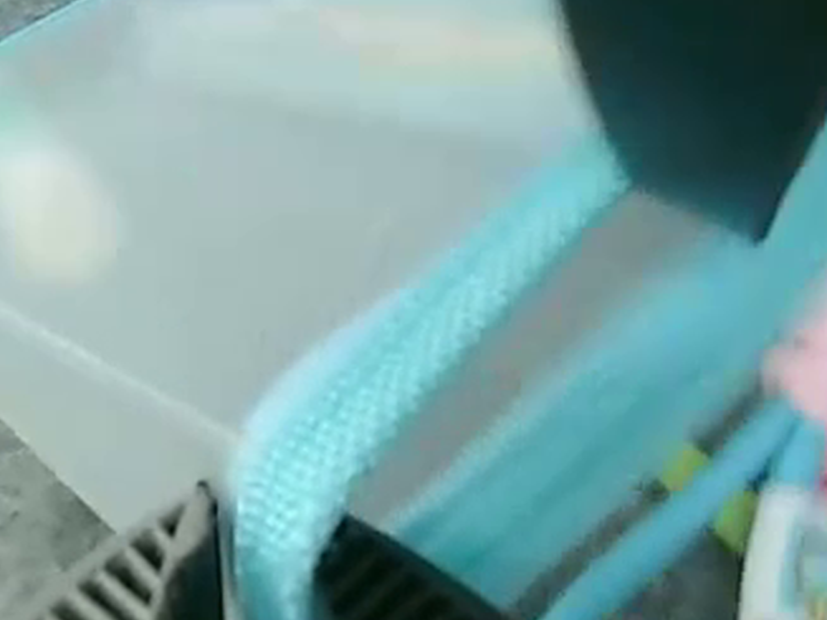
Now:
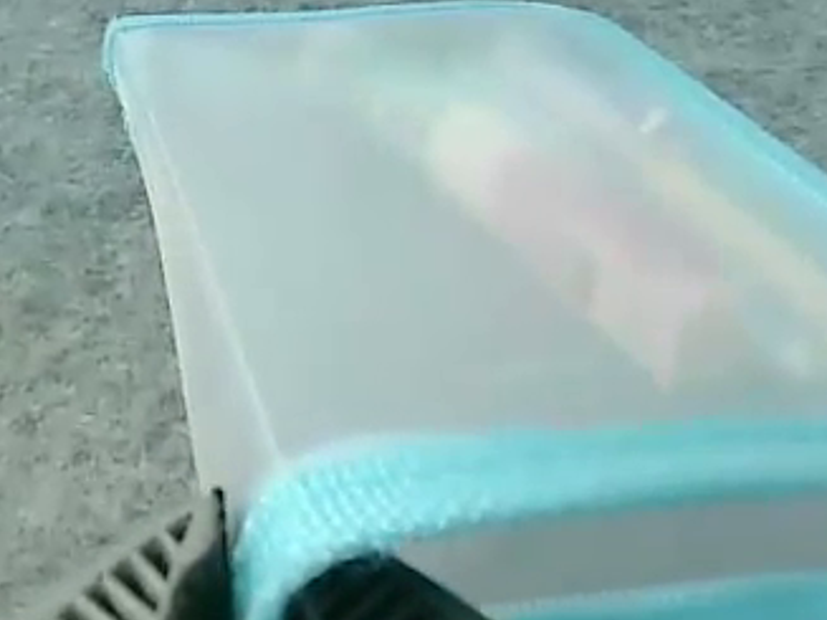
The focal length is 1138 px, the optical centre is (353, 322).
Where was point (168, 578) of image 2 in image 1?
on the gripper
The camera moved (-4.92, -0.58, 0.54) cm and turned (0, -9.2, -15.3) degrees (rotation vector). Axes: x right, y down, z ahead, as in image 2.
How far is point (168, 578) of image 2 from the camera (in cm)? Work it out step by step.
Same point in image 1: it moves with the camera, so can't triangulate
Estimated depth ~ 10.6 cm
